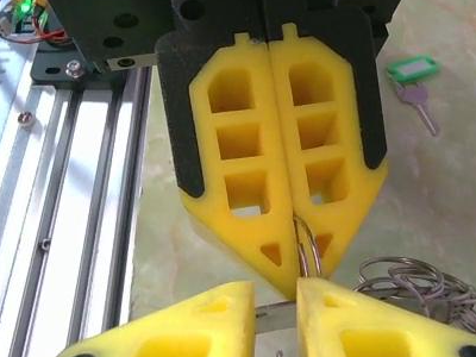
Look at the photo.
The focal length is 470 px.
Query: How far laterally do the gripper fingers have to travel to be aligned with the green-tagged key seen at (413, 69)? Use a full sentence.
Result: The left-right offset of the green-tagged key seen at (413, 69) with respect to the end effector is 11.6 cm right.
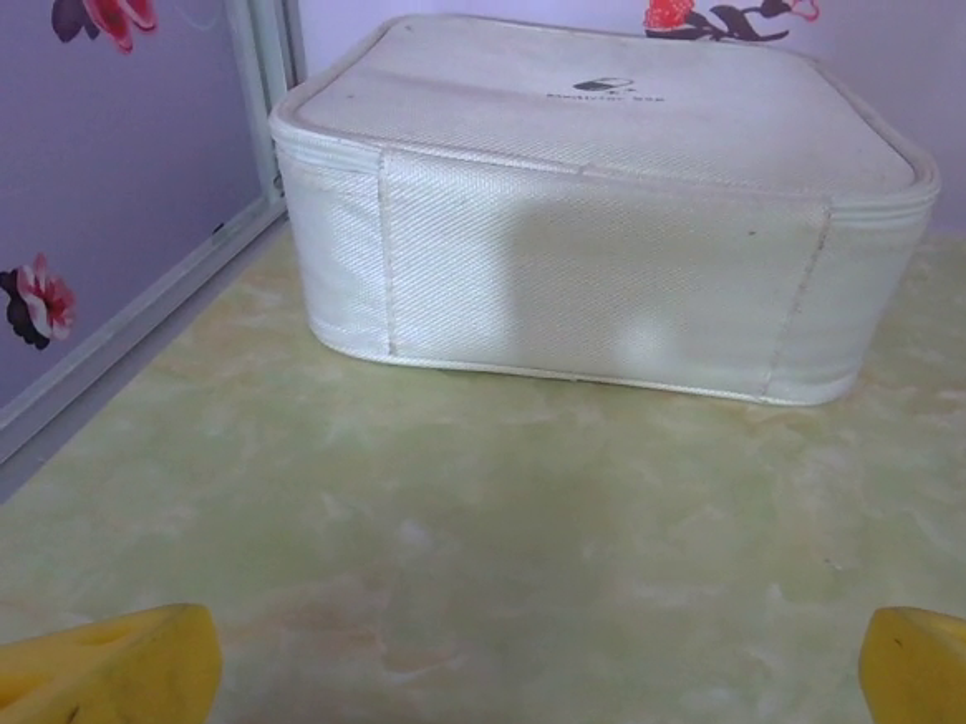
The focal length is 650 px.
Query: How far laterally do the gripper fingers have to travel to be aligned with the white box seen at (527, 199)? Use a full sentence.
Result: The left-right offset of the white box seen at (527, 199) with respect to the end effector is 0.5 cm left.
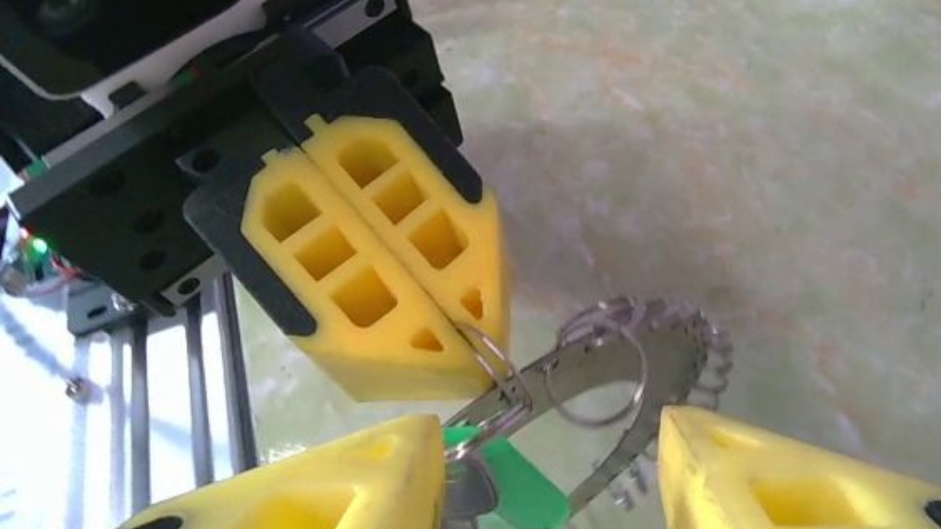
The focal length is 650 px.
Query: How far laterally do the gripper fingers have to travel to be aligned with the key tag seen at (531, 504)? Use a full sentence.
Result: The left-right offset of the key tag seen at (531, 504) with respect to the end effector is 0.3 cm left.
